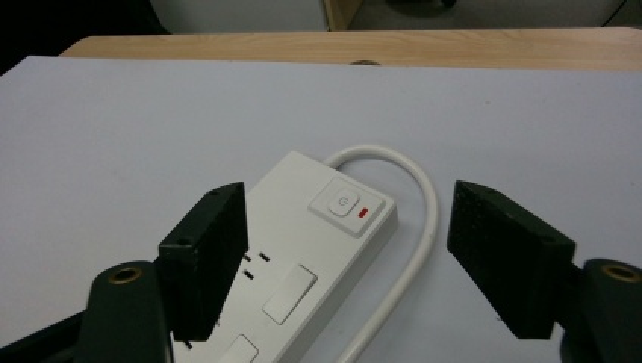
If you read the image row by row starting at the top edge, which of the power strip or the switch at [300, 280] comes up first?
The power strip
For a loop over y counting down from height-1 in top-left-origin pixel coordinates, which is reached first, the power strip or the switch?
The switch
